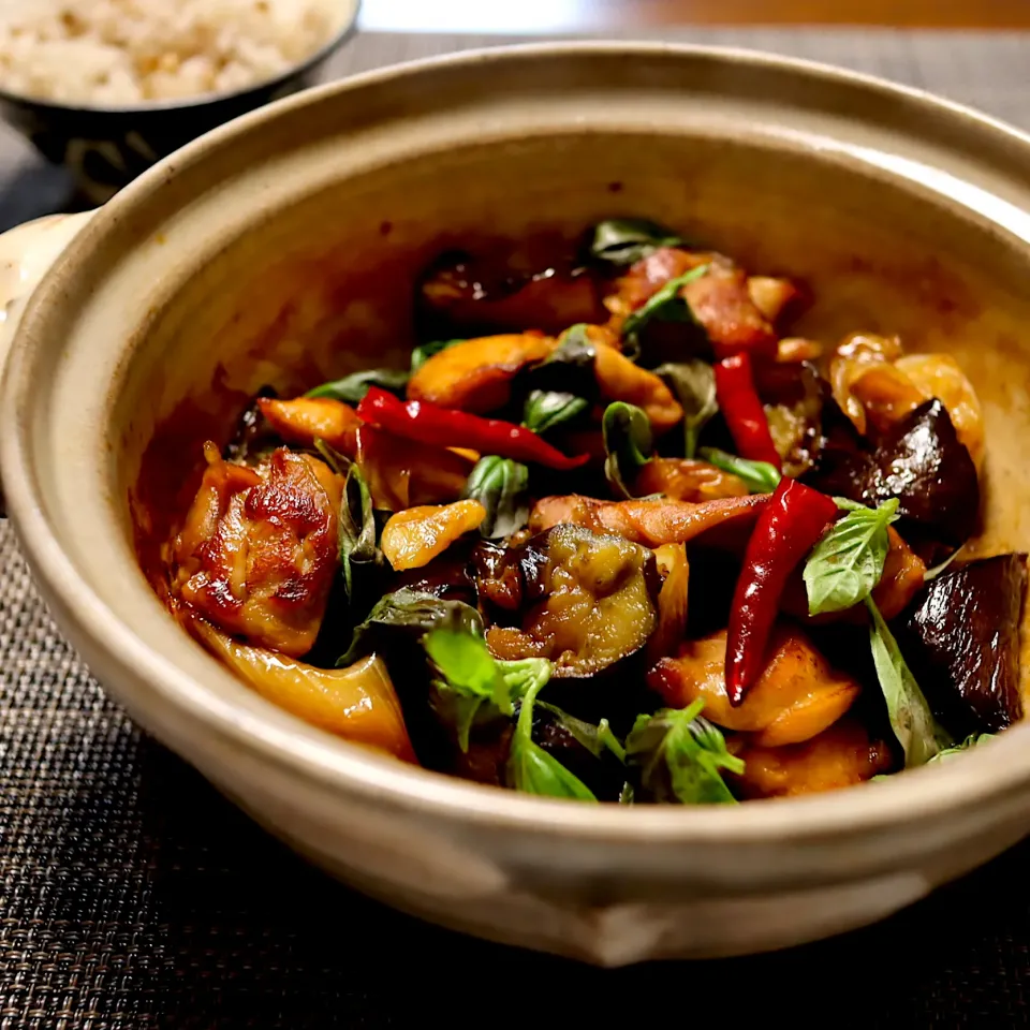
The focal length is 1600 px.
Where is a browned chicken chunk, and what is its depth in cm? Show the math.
Position in the image: (262, 548)
Endpoints: (253, 643), (275, 452)
Apparent size = √((275 − 253)² + (643 − 452)²) = 192 px
Real size ≈ 3.6 cm
Distance from the camera = focal length × real size ÷ apparent size = 1600 × 3.6 ÷ 192 = 30.0 cm
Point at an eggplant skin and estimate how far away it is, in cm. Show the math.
Position in the image: (908, 476)
Endpoints: (824, 431), (979, 513)
Apparent size = √((979 − 824)² + (513 − 431)²) = 175 px
Real size ≈ 3.6 cm
Distance from the camera = focal length × real size ÷ apparent size = 1600 × 3.6 ÷ 175 = 32.9 cm
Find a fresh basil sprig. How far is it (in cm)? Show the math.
Position in the image: (905, 697)
Endpoints: (866, 599), (928, 760)
Apparent size = √((928 − 866)² + (760 − 599)²) = 173 px
Real size ≈ 3.2 cm
Distance from the camera = focal length × real size ÷ apparent size = 1600 × 3.2 ÷ 173 = 29.6 cm
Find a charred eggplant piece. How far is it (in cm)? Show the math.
Position in the image: (580, 617)
Endpoints: (544, 533), (626, 724)
Apparent size = √((626 − 544)² + (724 − 533)²) = 208 px
Real size ≈ 3.8 cm
Distance from the camera = focal length × real size ÷ apparent size = 1600 × 3.8 ÷ 208 = 29.2 cm
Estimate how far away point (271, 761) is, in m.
0.232
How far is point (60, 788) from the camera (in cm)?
31.4
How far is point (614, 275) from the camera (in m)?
0.375
